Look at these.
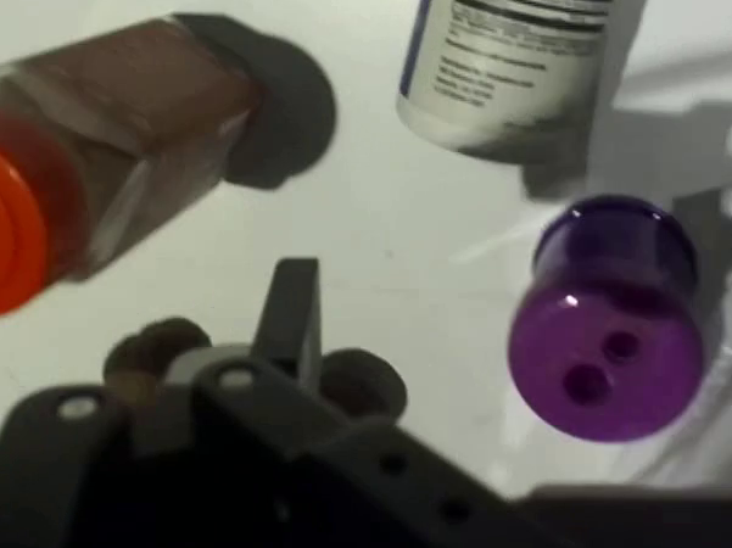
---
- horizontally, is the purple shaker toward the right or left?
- right
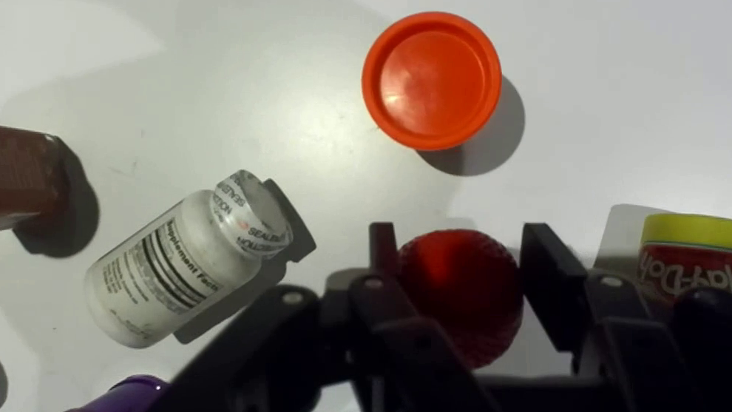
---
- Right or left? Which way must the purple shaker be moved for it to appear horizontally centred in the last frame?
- right
